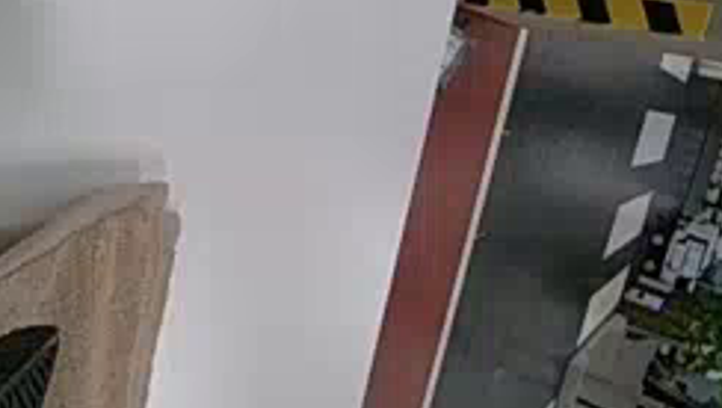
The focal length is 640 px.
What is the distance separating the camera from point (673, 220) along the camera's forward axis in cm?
1026.0

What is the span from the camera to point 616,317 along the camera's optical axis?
8.159 metres

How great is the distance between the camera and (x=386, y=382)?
2913 millimetres

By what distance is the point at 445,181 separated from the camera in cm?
275.7

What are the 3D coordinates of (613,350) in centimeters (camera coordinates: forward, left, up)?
(824.0, -308.9, -178.6)

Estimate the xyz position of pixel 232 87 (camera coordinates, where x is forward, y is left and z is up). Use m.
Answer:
(0.330, 0.068, 0.062)

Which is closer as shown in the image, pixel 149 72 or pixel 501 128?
pixel 149 72

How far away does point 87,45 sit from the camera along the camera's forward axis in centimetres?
25.7

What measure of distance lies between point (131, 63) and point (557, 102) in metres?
3.679

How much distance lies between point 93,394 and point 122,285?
0.182 ft

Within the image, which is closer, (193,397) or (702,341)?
(193,397)

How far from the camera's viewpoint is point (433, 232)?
282.9cm

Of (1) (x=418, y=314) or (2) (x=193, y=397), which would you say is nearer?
(2) (x=193, y=397)

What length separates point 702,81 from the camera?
8.866m

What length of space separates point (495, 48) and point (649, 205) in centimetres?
603.7

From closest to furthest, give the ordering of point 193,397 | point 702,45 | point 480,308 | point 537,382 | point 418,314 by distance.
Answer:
point 193,397
point 702,45
point 418,314
point 480,308
point 537,382

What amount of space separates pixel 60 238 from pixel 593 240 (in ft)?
19.354

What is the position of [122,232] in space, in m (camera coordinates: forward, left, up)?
(0.283, 0.107, -0.013)

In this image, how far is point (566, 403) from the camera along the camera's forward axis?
6574mm

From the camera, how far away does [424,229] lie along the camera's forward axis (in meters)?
2.737

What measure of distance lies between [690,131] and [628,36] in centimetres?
795.1

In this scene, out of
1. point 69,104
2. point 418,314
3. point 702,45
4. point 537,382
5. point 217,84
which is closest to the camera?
point 69,104

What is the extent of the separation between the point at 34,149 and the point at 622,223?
280.77 inches
